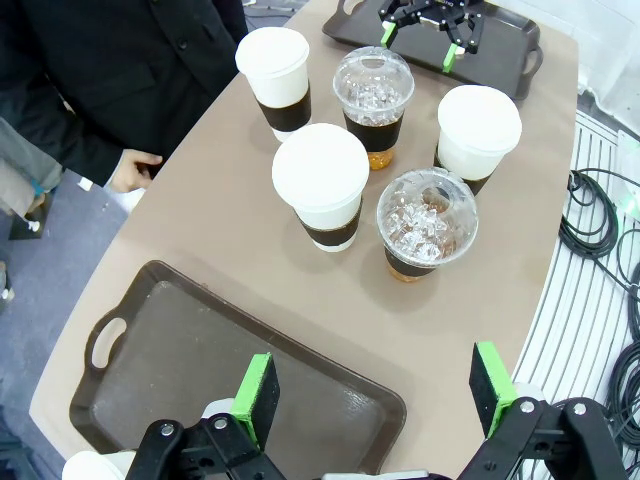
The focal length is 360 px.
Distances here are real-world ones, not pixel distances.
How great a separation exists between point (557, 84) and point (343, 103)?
470 millimetres

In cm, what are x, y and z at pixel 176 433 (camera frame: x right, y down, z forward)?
(-4.3, 5.6, 9.2)

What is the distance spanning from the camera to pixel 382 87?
35.5 centimetres

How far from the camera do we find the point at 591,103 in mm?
712

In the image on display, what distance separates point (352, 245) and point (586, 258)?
46.8cm

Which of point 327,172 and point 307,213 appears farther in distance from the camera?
point 307,213

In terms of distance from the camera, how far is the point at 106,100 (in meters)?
0.51

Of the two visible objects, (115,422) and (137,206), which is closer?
(115,422)

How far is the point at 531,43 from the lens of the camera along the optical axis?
55.6 centimetres

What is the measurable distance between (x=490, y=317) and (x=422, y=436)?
0.17m

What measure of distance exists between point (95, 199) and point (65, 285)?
1.570ft

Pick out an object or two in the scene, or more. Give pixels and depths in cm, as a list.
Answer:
- tray (190, 334): 44.6 cm

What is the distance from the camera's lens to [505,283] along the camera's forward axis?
1.394ft

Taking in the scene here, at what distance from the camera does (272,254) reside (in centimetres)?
47.5

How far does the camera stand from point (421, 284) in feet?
1.44

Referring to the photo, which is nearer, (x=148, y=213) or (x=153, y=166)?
(x=148, y=213)

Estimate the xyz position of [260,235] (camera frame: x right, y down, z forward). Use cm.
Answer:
(-8.0, -1.3, 48.6)

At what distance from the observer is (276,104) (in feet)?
1.44
